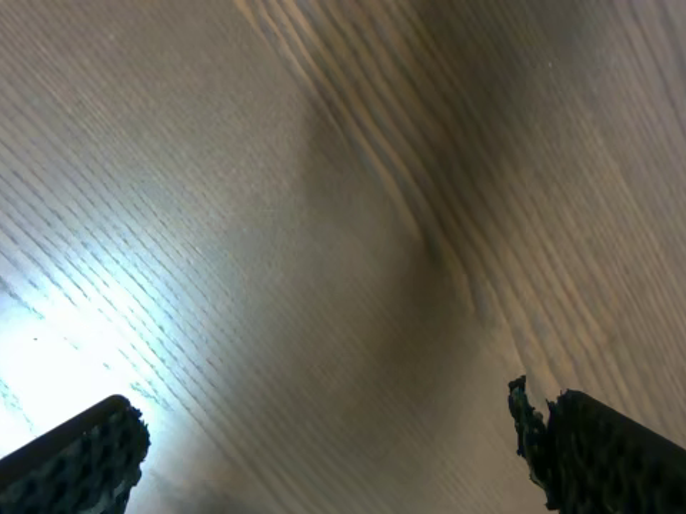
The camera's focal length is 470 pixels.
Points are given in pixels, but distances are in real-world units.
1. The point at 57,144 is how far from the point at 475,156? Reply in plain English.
I'd say 23.4 centimetres.
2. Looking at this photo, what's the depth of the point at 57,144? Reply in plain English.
It's about 23.8 centimetres away.
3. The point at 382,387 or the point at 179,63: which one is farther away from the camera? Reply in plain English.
The point at 382,387 sits farther back.
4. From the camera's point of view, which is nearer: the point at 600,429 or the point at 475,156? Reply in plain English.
Looks like the point at 600,429.
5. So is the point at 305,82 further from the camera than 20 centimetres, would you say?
yes
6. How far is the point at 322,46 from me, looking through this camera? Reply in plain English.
That's 25.6 centimetres.
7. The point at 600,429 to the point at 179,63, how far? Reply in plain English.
I get 24.7 centimetres.
